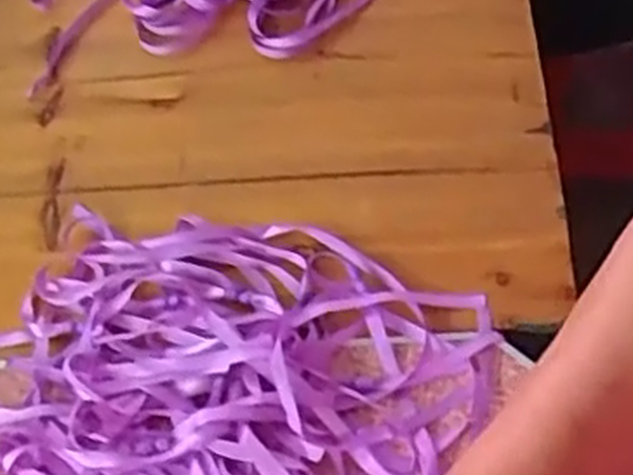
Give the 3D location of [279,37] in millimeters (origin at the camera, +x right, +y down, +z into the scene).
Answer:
(-32, -170, 818)

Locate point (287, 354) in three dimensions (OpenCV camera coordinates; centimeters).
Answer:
(-2.0, 7.9, 66.6)

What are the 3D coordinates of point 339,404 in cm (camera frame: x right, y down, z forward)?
(1.6, 11.1, 65.8)

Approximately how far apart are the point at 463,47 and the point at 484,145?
3.89 inches

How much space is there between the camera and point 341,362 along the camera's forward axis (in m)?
0.675

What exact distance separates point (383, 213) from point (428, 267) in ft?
0.182

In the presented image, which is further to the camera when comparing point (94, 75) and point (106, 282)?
point (94, 75)

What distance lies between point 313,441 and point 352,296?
0.108 meters

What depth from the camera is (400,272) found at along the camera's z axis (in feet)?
2.343

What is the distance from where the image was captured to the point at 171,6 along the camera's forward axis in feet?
2.803

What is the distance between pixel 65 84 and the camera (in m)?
0.838

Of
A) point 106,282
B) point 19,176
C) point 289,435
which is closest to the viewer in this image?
point 289,435

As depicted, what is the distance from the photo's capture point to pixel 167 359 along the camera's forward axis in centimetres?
67.5

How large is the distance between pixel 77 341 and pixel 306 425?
181 millimetres

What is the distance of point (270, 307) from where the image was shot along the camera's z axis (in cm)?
69.7

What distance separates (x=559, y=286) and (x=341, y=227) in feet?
0.535

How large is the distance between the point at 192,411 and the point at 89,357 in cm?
8.7

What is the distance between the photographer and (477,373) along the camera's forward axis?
66.2cm

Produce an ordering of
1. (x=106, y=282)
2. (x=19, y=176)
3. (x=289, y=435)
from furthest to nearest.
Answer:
(x=19, y=176)
(x=106, y=282)
(x=289, y=435)

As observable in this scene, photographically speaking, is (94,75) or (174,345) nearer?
(174,345)

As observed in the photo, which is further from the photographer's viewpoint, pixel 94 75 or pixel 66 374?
pixel 94 75

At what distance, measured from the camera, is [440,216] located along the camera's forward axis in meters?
0.720

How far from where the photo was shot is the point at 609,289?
356mm
